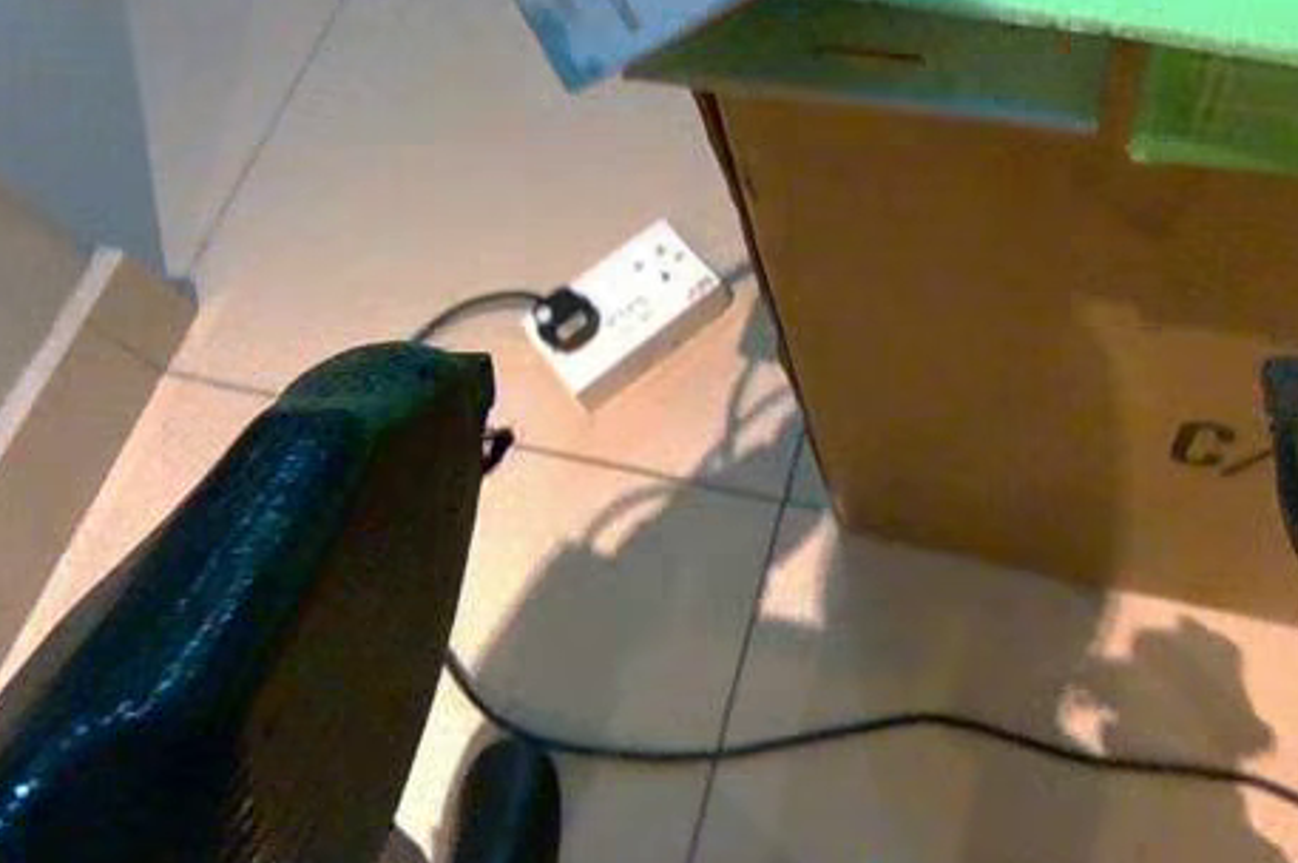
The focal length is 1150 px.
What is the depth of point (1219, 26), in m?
0.219
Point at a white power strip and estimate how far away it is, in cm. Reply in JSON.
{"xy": [657, 293], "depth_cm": 83.3}
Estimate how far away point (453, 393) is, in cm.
9.1
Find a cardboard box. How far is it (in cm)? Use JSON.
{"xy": [1029, 322], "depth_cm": 44.9}
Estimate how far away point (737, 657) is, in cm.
72.7
